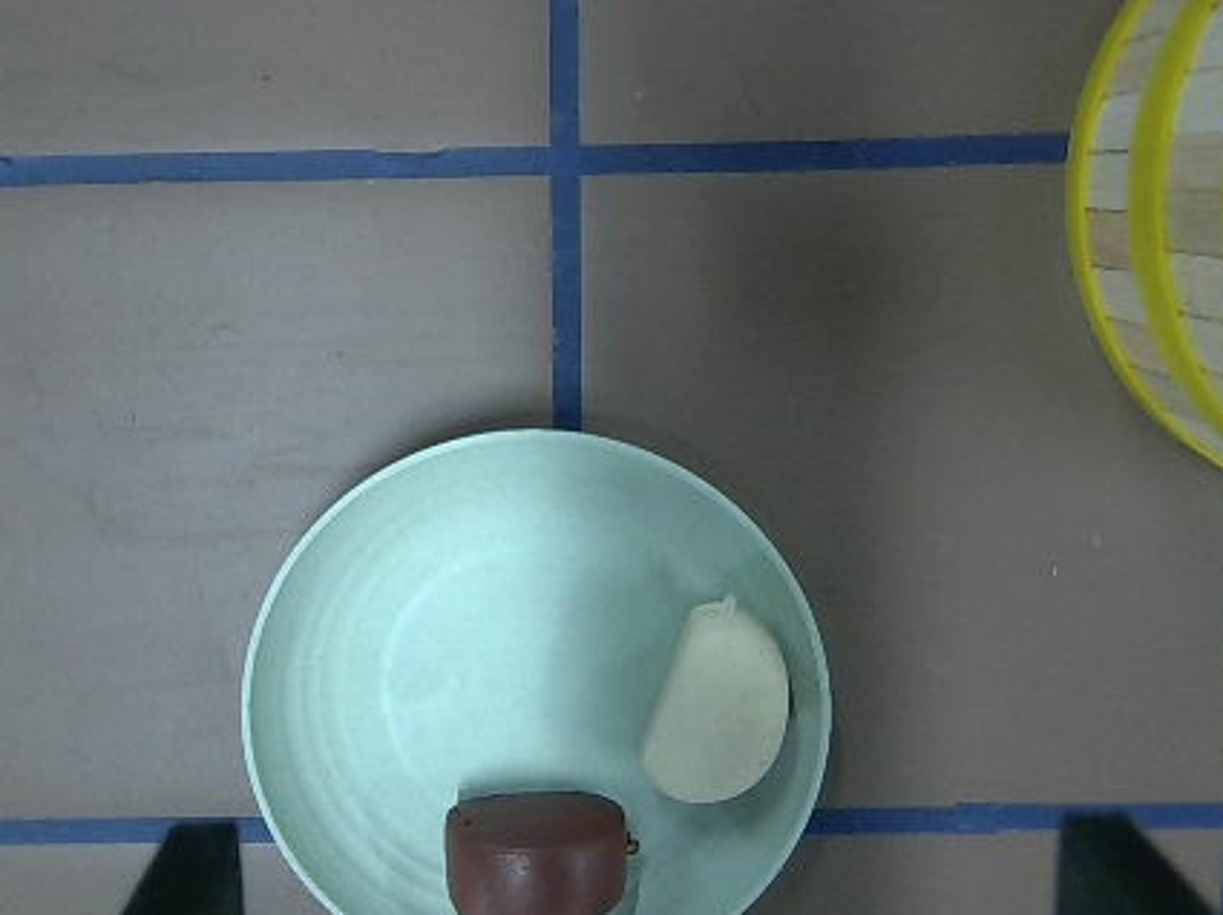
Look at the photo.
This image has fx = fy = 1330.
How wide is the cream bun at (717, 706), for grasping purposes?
~0.042 m.
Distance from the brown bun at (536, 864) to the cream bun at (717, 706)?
~0.080 m.
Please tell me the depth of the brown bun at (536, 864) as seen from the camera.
~0.439 m.
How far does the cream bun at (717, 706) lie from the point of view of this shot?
~0.434 m.
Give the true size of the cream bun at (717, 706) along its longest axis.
~0.064 m.
